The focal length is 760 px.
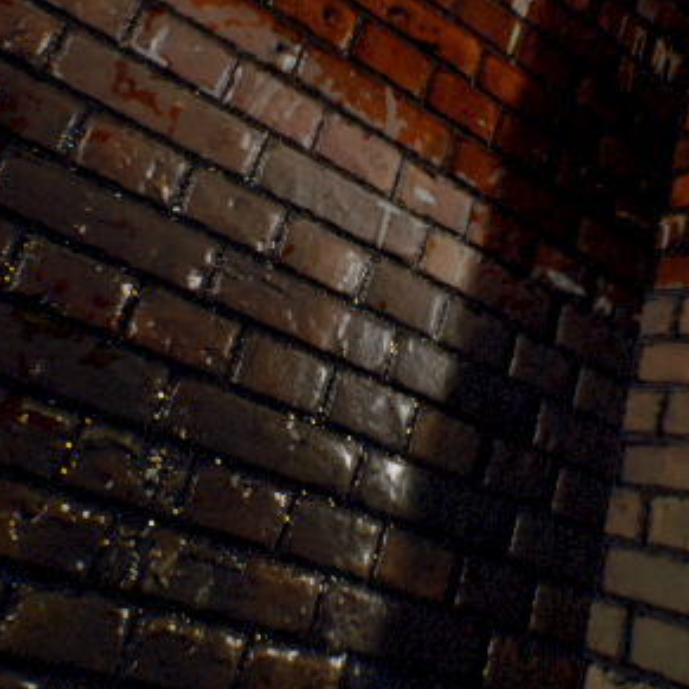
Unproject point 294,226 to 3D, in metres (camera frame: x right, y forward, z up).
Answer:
(-0.07, 1.12, 0.18)

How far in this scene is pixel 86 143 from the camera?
3.19 feet

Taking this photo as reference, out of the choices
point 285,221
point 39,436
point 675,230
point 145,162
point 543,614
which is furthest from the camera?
point 675,230

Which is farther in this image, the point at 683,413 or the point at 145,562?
the point at 683,413

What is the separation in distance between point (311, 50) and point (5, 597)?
85 cm

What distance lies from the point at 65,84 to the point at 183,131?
0.55 ft

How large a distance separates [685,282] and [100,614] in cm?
112

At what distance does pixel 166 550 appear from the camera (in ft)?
3.34

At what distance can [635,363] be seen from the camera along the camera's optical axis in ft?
4.79

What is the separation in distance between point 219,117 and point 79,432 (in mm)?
469

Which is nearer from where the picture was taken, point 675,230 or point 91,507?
point 91,507

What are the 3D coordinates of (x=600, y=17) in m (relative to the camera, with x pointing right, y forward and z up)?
(0.52, 1.45, 0.67)

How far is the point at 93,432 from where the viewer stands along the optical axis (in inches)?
38.4

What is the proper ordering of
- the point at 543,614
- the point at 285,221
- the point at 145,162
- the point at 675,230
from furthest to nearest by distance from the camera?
the point at 675,230 → the point at 543,614 → the point at 285,221 → the point at 145,162

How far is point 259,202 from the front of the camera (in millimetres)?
1094

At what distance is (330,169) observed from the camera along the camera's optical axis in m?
1.15

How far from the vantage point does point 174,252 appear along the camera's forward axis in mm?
1030

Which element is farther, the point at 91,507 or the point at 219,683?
the point at 219,683

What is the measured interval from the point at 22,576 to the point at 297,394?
40 centimetres

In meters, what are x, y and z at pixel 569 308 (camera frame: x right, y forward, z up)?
(0.41, 1.39, 0.07)

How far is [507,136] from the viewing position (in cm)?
133

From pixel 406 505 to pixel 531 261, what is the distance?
0.48m

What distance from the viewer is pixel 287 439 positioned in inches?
43.5
